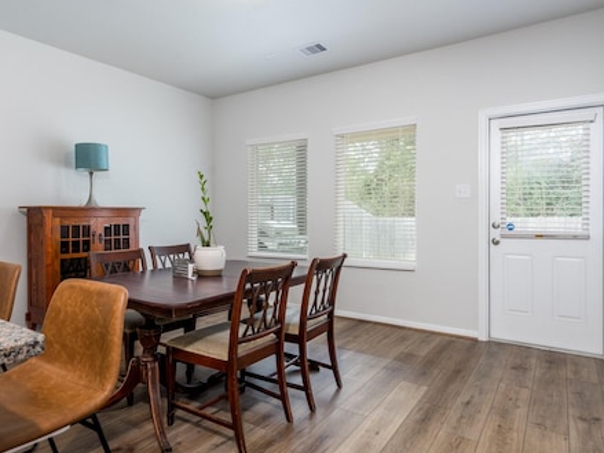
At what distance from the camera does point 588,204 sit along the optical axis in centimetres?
357

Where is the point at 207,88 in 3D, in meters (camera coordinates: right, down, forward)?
(-1.20, -1.71, 5.07)

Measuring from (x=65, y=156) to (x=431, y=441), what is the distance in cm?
378

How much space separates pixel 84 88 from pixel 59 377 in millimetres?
3561

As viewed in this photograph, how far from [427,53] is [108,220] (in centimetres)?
337

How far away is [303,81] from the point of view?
4812 millimetres

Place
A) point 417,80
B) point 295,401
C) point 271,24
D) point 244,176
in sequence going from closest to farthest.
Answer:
point 295,401 → point 271,24 → point 417,80 → point 244,176

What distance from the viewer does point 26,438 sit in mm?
964

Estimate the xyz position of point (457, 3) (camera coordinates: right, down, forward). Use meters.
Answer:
(1.12, -1.64, 3.25)

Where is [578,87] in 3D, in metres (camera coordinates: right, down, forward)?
(2.12, -1.08, 3.54)

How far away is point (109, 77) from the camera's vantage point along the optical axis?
4177mm

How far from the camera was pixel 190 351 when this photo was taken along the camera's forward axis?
6.72 feet

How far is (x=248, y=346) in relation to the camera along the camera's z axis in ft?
6.93

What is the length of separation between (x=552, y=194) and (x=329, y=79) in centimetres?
241

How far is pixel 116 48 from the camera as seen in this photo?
3.76m

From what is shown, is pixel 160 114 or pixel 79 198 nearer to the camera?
pixel 79 198

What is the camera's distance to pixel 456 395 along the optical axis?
270cm

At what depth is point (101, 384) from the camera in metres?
1.17

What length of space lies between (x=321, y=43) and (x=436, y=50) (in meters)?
1.10

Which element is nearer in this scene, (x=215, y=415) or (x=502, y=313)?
(x=215, y=415)

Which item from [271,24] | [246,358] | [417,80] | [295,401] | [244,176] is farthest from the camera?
[244,176]

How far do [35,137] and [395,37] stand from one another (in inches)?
132
